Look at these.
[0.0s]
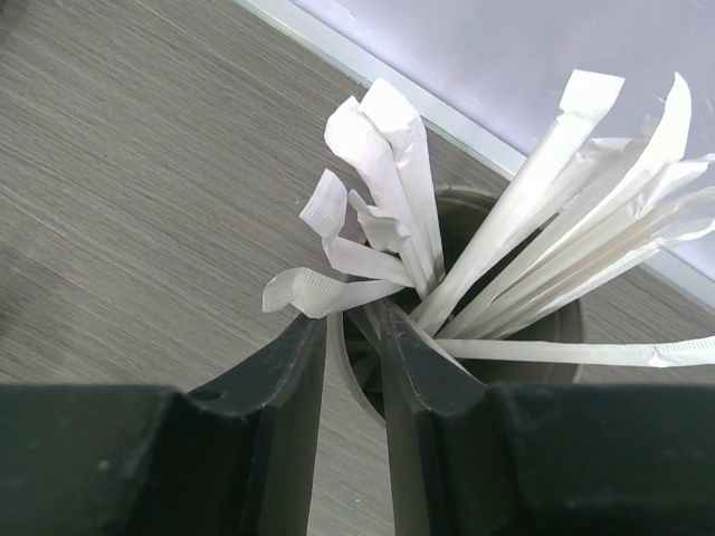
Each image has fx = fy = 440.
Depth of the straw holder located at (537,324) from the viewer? 19.8 centimetres
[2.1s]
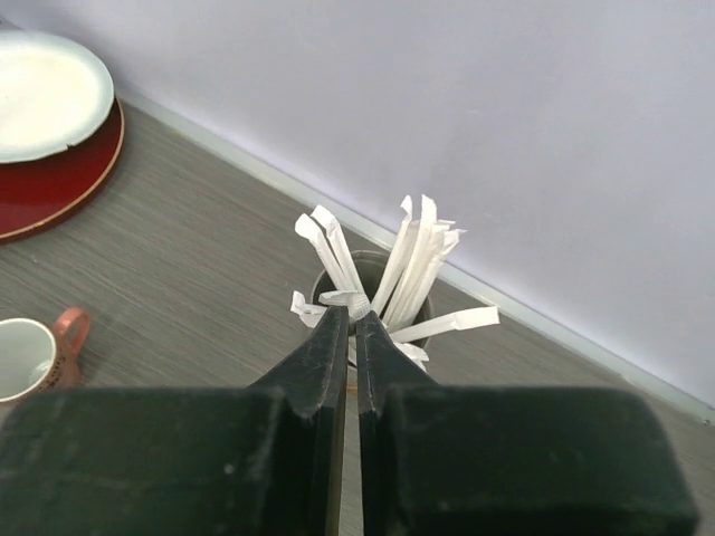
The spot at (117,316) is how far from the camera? 46.4 centimetres
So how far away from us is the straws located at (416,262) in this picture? 35.1 centimetres
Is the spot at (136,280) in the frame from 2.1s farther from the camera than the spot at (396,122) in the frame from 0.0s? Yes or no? Yes
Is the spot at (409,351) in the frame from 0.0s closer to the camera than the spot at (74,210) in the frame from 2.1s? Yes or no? Yes
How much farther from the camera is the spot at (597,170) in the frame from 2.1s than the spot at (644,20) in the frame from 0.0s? 15.3 centimetres
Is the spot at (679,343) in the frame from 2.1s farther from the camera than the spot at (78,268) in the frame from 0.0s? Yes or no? Yes
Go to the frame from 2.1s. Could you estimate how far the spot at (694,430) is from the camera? 53.1 centimetres
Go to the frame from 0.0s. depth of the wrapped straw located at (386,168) 13.4 centimetres
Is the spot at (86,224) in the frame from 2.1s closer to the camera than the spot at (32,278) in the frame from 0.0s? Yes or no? No
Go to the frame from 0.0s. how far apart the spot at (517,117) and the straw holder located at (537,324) 20.8 centimetres
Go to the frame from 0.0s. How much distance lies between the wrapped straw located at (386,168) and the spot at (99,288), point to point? 24.7 centimetres
